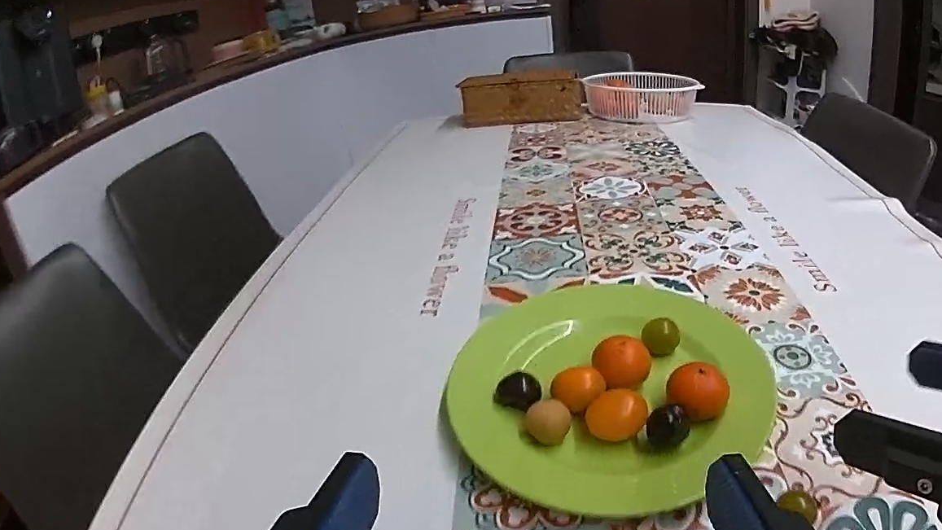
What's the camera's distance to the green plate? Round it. 38 centimeters.
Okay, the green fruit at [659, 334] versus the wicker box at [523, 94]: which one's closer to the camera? The green fruit.
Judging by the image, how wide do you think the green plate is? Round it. 21 centimeters.
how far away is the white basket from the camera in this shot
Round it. 92 centimeters.
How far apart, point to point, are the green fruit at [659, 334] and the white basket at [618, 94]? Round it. 74 centimeters.
